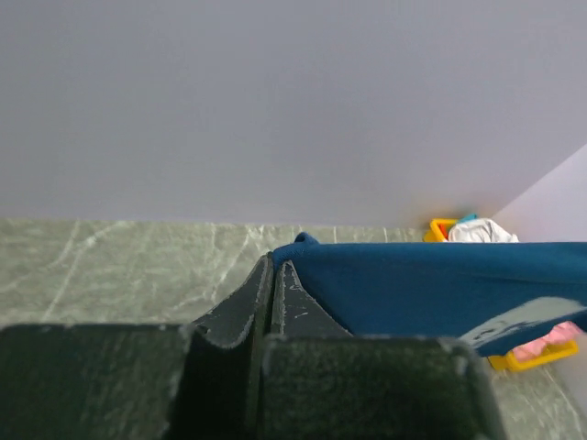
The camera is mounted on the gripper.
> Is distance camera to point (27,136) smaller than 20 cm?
No
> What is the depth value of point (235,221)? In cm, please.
72.0 cm
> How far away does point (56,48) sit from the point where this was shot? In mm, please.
387 mm
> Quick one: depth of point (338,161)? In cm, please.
65.7 cm
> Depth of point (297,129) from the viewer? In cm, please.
56.9 cm
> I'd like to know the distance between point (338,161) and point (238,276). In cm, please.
27.7 cm
